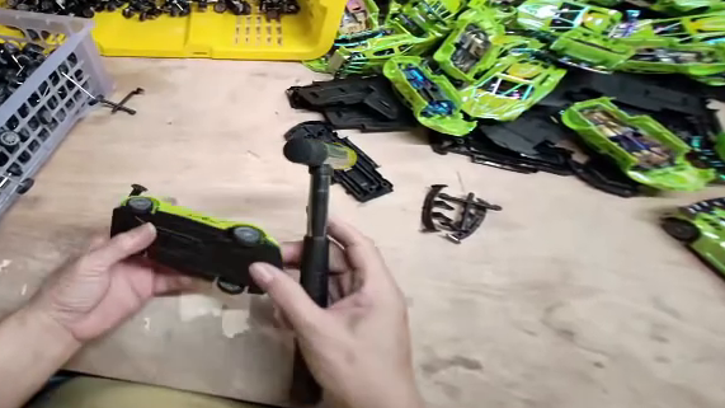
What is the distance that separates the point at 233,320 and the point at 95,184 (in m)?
0.208

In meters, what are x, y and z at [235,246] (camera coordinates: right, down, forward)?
(-0.077, 0.041, 0.271)

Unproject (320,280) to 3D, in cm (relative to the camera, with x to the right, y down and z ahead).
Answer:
(-2.7, 6.5, 29.1)

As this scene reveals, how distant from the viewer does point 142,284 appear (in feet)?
1.005

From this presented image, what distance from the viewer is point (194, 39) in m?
0.456

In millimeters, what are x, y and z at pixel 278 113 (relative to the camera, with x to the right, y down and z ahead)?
(-81, -133, 459)

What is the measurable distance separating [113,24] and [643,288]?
2.147ft

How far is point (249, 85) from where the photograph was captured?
1.530 ft

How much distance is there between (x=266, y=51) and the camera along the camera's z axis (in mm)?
481

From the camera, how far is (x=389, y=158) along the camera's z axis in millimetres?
468

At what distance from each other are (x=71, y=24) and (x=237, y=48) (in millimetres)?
226

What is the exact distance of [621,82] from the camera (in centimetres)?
57.8

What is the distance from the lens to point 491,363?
0.409 m

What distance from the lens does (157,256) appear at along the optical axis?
29.1cm

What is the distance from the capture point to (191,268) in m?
0.292
